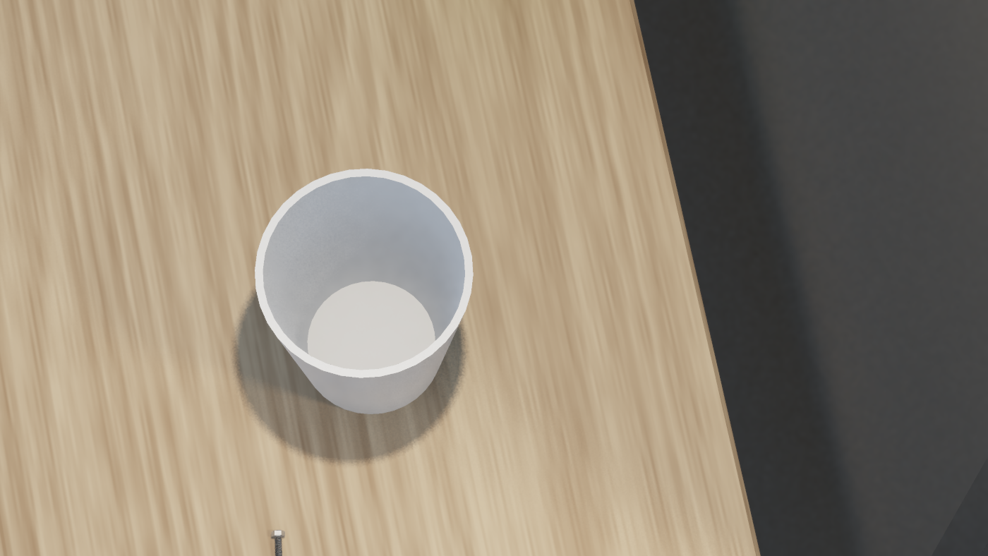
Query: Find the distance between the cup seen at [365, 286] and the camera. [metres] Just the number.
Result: 1.46
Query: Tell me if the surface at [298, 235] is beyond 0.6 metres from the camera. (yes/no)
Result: Yes
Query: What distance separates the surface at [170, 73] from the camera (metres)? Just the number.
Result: 1.49
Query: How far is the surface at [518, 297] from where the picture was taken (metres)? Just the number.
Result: 1.46
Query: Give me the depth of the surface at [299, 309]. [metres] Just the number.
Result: 1.43
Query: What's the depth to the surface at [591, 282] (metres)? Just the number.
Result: 1.47
